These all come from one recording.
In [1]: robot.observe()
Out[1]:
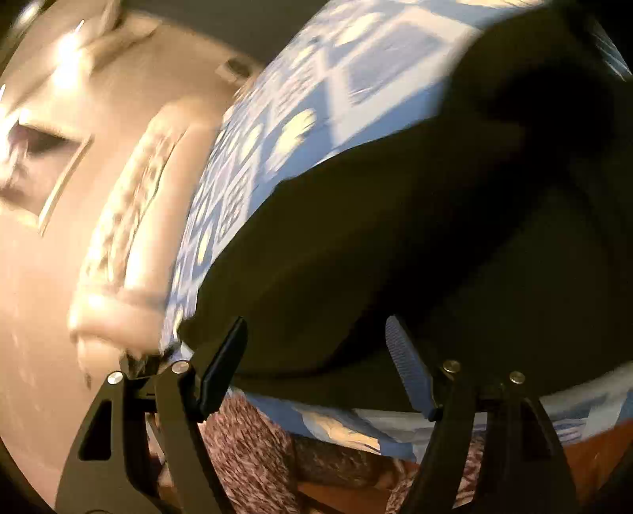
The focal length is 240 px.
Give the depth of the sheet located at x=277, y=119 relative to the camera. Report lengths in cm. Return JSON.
{"estimate_cm": 46.9}
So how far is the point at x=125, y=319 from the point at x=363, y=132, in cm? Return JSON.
{"estimate_cm": 111.0}
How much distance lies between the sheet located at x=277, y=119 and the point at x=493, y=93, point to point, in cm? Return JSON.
{"estimate_cm": 46.4}
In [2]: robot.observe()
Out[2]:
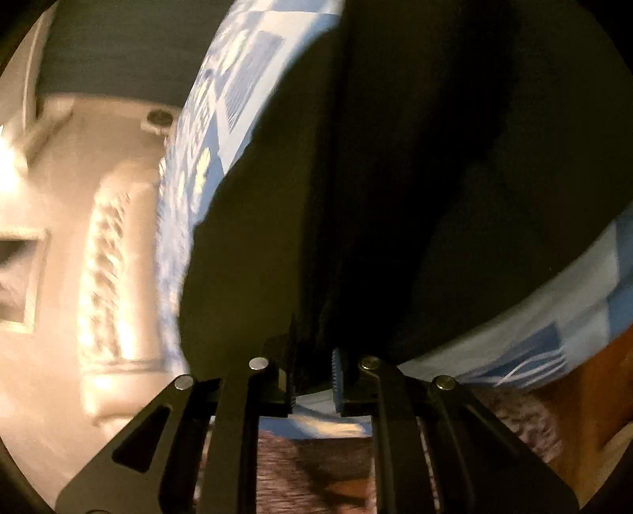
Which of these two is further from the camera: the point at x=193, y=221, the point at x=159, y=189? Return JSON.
{"estimate": "point at x=159, y=189"}
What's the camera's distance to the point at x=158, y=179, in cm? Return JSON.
{"estimate_cm": 140.0}
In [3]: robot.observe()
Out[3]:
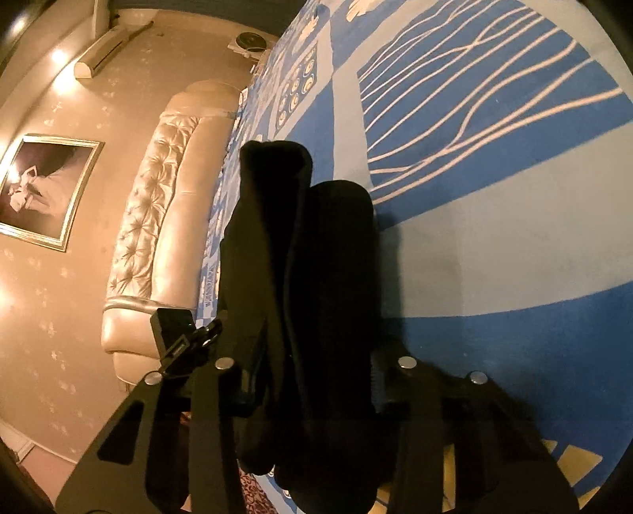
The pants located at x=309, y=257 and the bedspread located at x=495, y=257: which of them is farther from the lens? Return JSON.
{"estimate": "pants"}
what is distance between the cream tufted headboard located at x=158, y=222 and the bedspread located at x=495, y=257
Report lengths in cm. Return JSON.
{"estimate_cm": 126.8}
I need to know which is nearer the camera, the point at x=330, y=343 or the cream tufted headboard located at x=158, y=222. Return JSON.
{"estimate": "point at x=330, y=343"}
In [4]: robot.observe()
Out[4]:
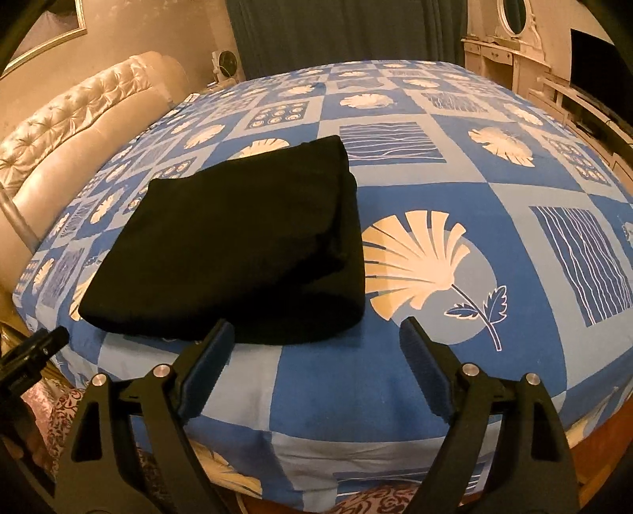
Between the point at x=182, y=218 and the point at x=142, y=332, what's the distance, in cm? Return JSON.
{"estimate_cm": 11.1}
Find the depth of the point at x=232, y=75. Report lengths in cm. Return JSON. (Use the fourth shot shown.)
{"estimate_cm": 185.0}
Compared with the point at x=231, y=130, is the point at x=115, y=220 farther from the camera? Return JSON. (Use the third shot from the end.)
{"estimate": true}
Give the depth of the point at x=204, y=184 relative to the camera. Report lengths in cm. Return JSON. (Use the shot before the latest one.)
{"estimate_cm": 111.3}
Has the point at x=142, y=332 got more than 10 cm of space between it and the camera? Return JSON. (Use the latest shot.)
{"estimate": true}
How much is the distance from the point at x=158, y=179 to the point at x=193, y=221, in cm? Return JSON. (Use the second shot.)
{"estimate_cm": 139.3}
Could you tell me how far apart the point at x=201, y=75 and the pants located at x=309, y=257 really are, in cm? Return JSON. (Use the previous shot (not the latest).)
{"estimate_cm": 225.3}
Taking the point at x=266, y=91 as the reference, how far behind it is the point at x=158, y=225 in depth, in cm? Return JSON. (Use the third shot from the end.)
{"estimate_cm": 103.7}
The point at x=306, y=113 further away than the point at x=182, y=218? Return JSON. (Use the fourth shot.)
{"estimate": true}
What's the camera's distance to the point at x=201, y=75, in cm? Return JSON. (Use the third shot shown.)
{"estimate_cm": 143.5}
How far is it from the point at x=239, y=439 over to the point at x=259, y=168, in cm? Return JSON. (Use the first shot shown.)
{"estimate_cm": 47.0}
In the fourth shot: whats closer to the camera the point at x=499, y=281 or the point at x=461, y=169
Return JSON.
{"estimate": "point at x=499, y=281"}
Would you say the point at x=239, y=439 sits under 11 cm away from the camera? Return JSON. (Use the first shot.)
{"estimate": false}
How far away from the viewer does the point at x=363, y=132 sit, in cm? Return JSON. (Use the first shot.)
{"estimate_cm": 21.5}
